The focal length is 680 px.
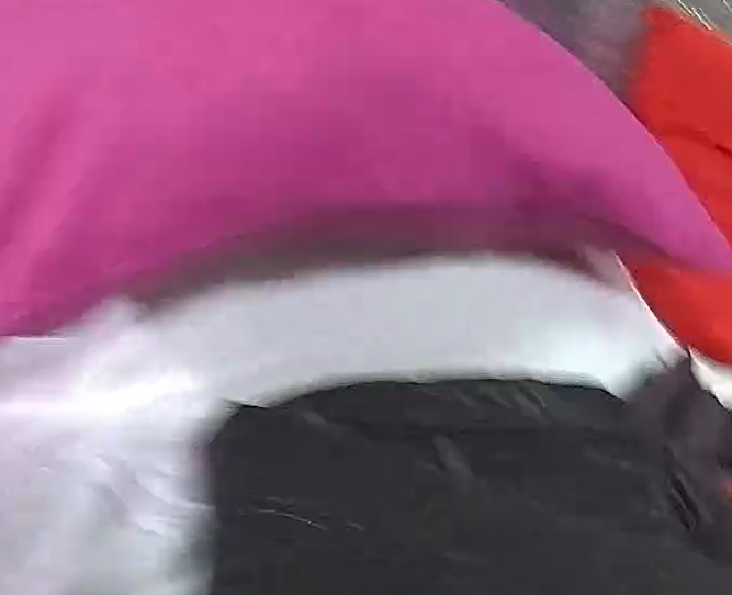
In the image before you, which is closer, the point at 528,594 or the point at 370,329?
the point at 528,594

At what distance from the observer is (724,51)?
0.661m

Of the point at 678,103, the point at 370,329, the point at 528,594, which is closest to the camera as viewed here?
the point at 528,594

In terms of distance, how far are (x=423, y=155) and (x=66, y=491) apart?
215 mm

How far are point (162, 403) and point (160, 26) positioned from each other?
0.182 meters

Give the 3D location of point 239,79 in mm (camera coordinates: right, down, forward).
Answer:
(-51, -95, 273)

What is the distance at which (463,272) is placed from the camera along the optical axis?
39.0 centimetres

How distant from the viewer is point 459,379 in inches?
13.06

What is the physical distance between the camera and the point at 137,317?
0.363 metres

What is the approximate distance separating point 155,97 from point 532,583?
9.36 inches

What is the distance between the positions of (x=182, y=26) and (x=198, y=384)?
17.9 centimetres

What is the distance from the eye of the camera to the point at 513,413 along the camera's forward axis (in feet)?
1.034

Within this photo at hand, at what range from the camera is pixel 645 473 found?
11.94 inches

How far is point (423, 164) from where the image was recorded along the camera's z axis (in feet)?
1.016

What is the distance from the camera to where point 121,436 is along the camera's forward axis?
0.291m

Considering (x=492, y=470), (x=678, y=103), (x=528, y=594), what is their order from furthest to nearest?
(x=678, y=103) > (x=492, y=470) > (x=528, y=594)

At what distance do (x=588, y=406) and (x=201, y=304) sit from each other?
215 mm

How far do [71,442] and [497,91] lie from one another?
26.3 centimetres

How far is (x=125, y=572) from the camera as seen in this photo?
22.0cm

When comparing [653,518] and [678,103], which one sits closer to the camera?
[653,518]

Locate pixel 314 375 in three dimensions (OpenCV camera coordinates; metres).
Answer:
(-0.028, 0.042, 0.359)

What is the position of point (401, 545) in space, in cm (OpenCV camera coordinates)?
(1.2, 8.2, 21.5)

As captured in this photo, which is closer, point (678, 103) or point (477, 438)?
point (477, 438)
